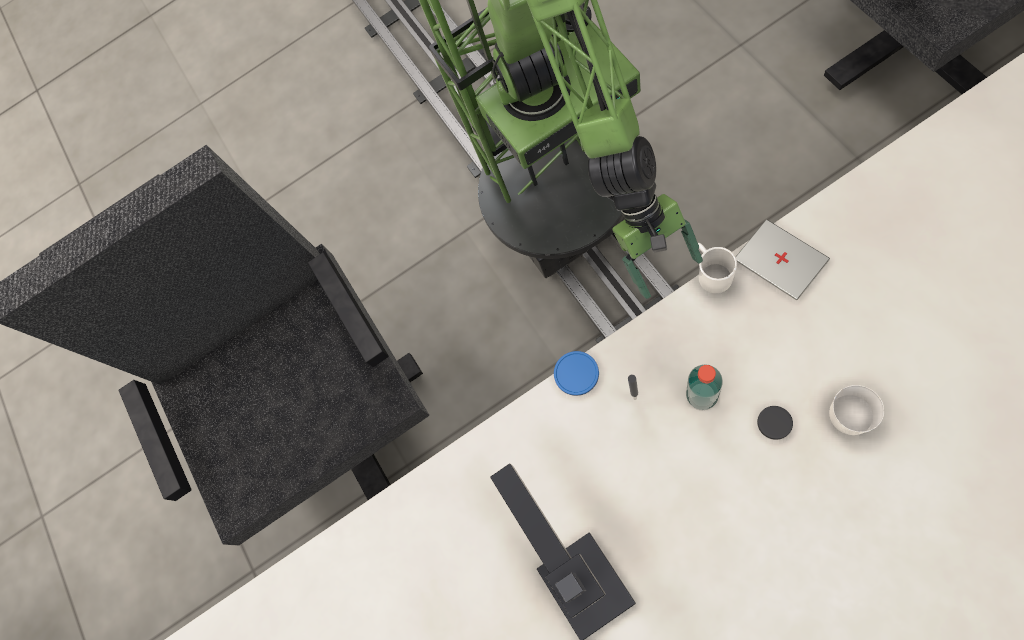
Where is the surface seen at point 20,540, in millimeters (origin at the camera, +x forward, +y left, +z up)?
(2592, 1718, -771)

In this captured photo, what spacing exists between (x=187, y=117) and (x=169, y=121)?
8.2 cm

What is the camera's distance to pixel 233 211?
67.68 inches

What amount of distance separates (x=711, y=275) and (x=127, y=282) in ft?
4.357

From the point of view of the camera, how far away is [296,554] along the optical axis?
1608mm

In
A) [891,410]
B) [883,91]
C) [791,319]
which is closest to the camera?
[891,410]

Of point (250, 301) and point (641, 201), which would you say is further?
point (250, 301)

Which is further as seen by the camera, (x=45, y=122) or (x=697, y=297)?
(x=45, y=122)

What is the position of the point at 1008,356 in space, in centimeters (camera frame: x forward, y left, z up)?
(146.3, -97.9, -7.2)

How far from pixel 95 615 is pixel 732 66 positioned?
288.1 cm

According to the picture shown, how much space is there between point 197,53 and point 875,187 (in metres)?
2.782

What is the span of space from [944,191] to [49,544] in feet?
9.539

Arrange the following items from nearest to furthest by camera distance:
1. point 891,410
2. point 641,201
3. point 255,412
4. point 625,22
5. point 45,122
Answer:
point 641,201
point 891,410
point 255,412
point 625,22
point 45,122

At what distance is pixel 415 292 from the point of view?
8.565 feet

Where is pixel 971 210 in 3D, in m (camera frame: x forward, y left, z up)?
(1.569, -0.972, 0.232)

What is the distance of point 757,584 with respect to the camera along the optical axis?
1.417 meters

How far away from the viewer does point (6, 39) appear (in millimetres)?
3438

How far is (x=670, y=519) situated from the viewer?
1.485 metres

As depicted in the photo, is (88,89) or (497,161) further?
(88,89)

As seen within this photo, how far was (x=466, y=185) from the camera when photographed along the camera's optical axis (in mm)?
2712

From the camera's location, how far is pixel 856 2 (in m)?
2.156

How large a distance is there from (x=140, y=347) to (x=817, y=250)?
1.670m

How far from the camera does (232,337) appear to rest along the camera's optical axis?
2.114m
